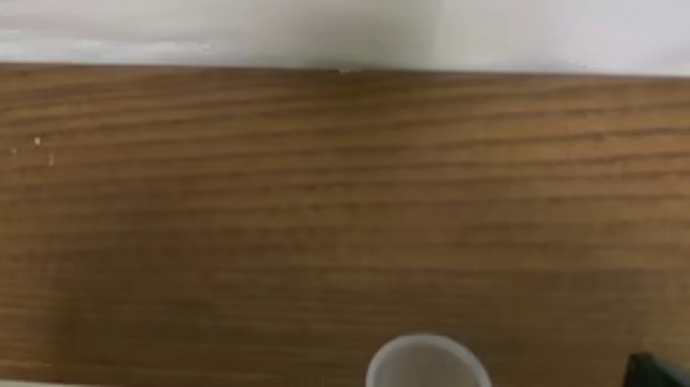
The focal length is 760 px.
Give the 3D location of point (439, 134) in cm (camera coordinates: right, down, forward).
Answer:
(3.3, -2.2, 28.0)

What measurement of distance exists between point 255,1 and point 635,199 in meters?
0.146

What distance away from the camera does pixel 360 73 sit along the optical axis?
29.3 cm

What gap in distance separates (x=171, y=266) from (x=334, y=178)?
65 millimetres

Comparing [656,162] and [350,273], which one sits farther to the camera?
[656,162]

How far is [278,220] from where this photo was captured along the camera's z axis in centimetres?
26.2

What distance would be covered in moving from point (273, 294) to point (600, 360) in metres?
0.101

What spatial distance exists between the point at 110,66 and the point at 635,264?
20.4cm

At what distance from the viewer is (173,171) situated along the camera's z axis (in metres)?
0.272

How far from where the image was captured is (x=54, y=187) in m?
0.268

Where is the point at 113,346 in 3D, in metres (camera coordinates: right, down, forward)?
(-0.075, 0.049, 0.240)

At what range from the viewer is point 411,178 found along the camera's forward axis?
0.888ft

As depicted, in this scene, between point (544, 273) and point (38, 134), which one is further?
point (38, 134)

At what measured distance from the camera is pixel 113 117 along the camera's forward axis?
0.931ft

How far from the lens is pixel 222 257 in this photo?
255 millimetres

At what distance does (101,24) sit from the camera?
0.280 meters

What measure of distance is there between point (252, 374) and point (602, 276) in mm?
115

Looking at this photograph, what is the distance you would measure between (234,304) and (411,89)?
0.105 m

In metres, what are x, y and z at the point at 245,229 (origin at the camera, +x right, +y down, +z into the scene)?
(-0.035, 0.012, 0.260)

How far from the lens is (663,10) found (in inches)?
10.48

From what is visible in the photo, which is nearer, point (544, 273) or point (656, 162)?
point (544, 273)
